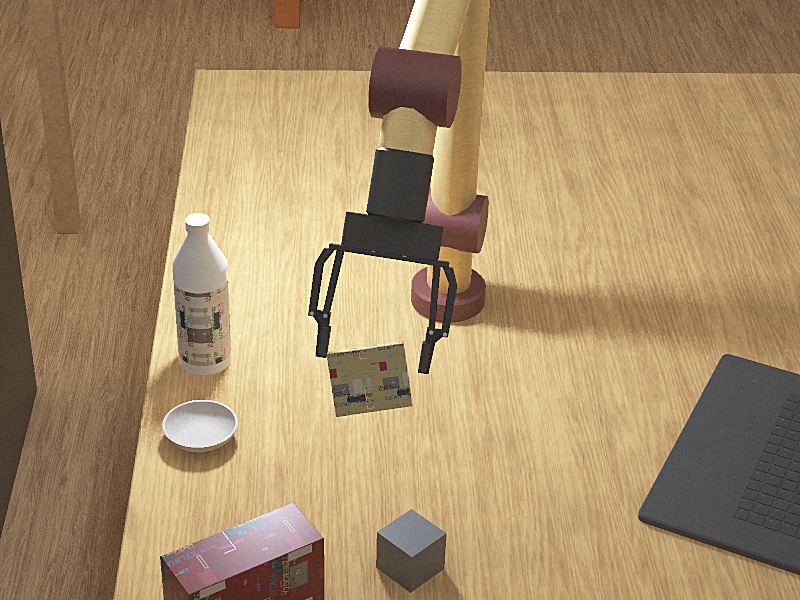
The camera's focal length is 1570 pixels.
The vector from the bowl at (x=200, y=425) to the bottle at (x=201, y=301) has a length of 0.5 ft.
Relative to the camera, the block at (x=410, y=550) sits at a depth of 5.6 ft.
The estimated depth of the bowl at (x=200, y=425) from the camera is 6.4 ft.
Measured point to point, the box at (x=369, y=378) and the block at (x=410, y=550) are 0.6 ft apart.
